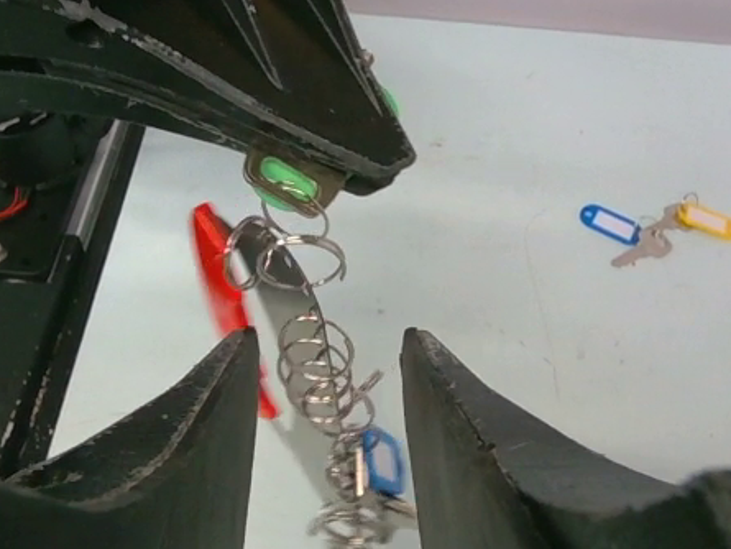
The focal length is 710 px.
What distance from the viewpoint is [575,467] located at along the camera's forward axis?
78mm

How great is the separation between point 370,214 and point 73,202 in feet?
0.719

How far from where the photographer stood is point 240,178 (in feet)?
1.776

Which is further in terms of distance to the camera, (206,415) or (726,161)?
(726,161)

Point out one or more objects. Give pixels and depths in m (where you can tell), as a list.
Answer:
- table [649, 442]: 0.444 m
- blue-tagged key [608, 222]: 0.544 m
- yellow key tag [707, 219]: 0.551 m
- hanging rings [322, 359]

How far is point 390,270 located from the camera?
50.3 centimetres

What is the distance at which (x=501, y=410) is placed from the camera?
0.328 feet

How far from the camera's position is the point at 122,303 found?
0.469 m

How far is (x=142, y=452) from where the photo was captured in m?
0.080

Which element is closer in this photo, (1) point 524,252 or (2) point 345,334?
(2) point 345,334

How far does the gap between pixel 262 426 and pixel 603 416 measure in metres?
0.213

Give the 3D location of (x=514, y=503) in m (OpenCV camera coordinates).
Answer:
(0.013, 0.020, 0.063)

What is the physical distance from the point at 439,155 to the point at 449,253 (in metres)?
0.100

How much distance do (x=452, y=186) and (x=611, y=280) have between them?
0.450 ft

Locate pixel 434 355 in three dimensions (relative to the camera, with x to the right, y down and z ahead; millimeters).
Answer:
(12, 14, 124)

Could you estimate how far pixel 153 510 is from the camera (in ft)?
0.199

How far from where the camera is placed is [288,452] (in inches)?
16.49

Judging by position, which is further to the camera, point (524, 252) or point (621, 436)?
point (524, 252)
